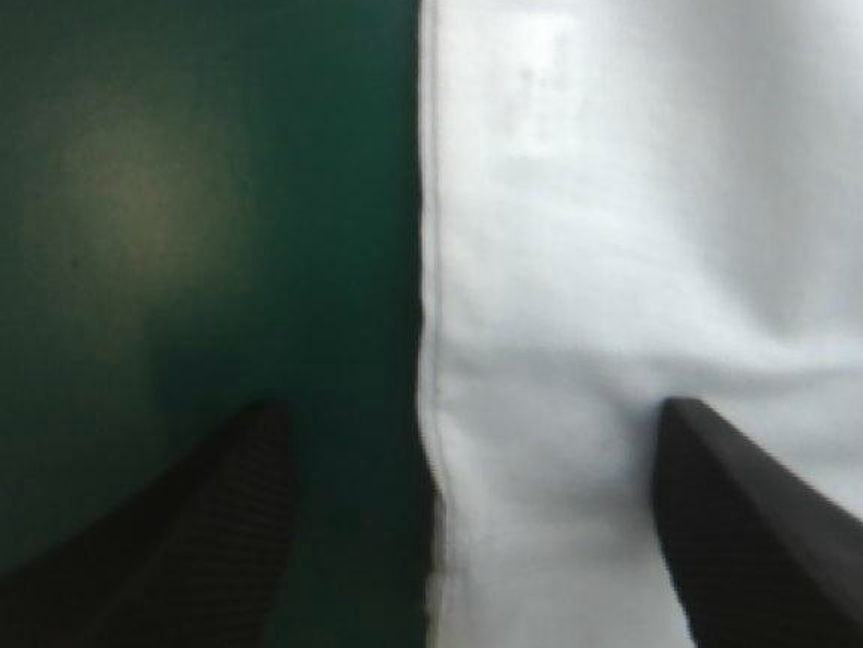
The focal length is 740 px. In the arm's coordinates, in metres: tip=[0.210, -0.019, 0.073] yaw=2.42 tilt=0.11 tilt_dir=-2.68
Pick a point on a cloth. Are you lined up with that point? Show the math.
Cloth: pixel (691, 143)
Spot straight below the gripper: (483, 450)
Offset right in the picture ≈ 0.034 m
Offset up in the picture ≈ 0.048 m
Picture right, in the arm's axes = (cos(yaw), sin(yaw)) = (cos(2.42), sin(2.42)) = (-0.751, 0.661)
Picture up, in the arm's axes = (-sin(yaw), cos(yaw)) = (-0.661, -0.751)
Move = offset right × picture right + offset up × picture up = 0.034 × (-0.751, 0.661) + 0.048 × (-0.661, -0.751) = (-0.057, -0.014) m
New position = tip + move = (0.210, -0.019) + (-0.057, -0.014) = (0.153, -0.033) m
Distance to move = √((-0.057)² + (-0.014)²) = 0.059 m
Lined up (within 0.02 m)? 0.059 ≥ 0.02, so no
